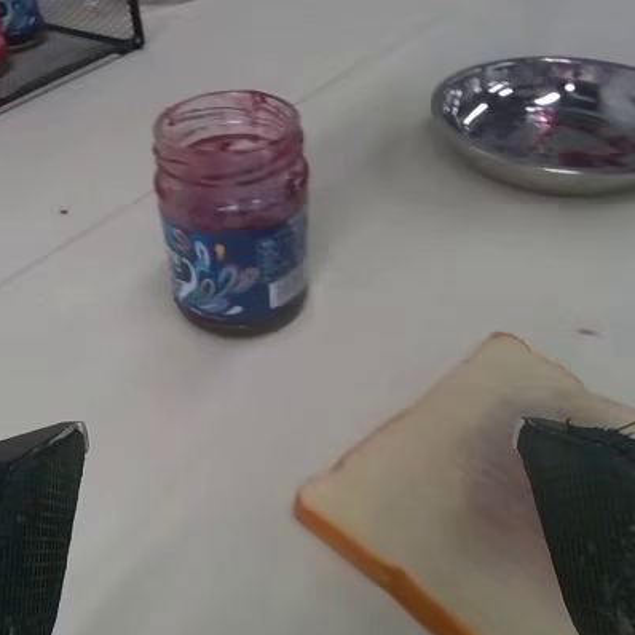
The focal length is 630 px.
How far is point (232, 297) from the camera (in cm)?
23.7
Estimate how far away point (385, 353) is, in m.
0.25
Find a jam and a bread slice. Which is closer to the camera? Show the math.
Jam: at (232, 168), depth ≈ 20.6 cm
Bread slice: at (428, 506), depth ≈ 18.2 cm
Compare the depths: 18.2 < 20.6
Closer: bread slice
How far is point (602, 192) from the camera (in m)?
0.30
